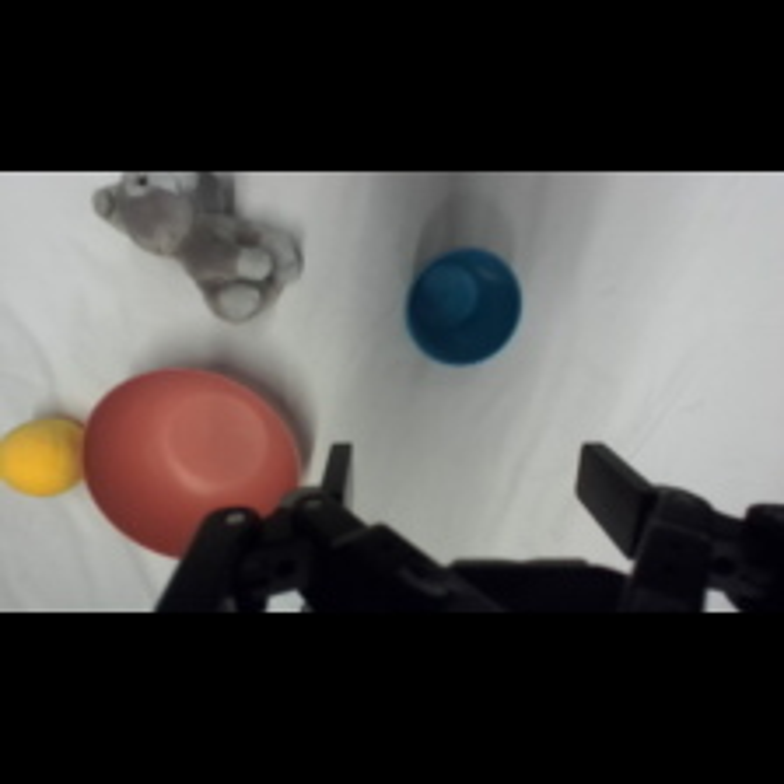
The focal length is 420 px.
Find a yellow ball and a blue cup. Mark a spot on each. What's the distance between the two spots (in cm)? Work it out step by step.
Yellow ball: pixel (43, 460), depth: about 35.0 cm
Blue cup: pixel (463, 306), depth: about 36.2 cm
Offset in the image plane: about 37.3 cm
Depth offset = 36.2 - 35.0 = 1.2 cm
Straight-line distance = sqrt(offset in the image plane^2 + depth offset^2) = sqrt(37.3^2 + 1.2^2) = 37.3 cm
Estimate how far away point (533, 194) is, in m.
0.339
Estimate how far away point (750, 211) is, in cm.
34.7
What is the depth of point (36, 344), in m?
0.368
